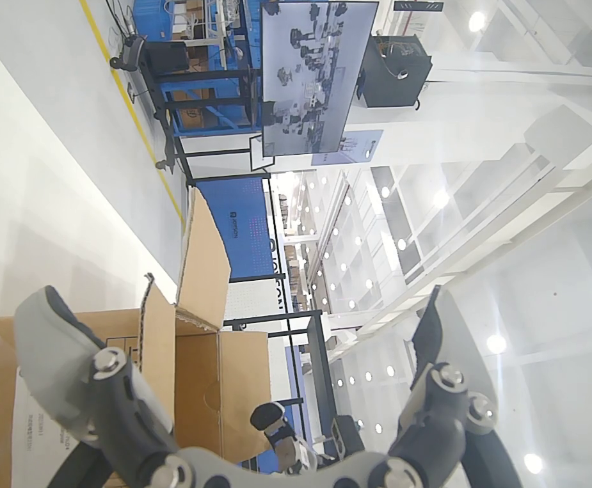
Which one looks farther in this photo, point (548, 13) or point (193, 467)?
point (548, 13)

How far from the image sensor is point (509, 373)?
4.240 meters

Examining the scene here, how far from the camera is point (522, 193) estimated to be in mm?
4210

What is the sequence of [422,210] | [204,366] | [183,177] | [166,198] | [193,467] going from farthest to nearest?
1. [422,210]
2. [183,177]
3. [166,198]
4. [204,366]
5. [193,467]

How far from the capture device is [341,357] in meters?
6.732

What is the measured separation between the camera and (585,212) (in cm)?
434.6

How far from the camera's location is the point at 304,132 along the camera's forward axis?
10.005 feet

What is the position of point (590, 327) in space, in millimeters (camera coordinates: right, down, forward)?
(4085, 1128, 4073)

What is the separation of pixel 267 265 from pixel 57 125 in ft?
8.043

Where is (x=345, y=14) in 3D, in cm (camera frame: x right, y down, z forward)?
(33.9, -158.0, 222.1)

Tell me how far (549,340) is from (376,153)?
11.744 ft

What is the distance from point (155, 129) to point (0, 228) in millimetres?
2979

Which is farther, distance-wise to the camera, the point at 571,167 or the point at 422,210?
the point at 422,210

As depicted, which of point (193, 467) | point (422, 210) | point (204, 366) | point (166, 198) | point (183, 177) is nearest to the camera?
point (193, 467)

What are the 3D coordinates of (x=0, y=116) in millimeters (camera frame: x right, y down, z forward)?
(-278, -122, 272)

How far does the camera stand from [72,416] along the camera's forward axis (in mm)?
71

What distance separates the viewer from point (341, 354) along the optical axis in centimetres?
655.1

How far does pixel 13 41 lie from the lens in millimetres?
1146

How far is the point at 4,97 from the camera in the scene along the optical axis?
0.920 feet

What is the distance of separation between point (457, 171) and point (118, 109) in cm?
438.2

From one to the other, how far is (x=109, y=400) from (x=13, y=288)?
10.91 inches

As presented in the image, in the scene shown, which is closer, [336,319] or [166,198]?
[166,198]

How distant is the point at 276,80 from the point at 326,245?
402.4cm
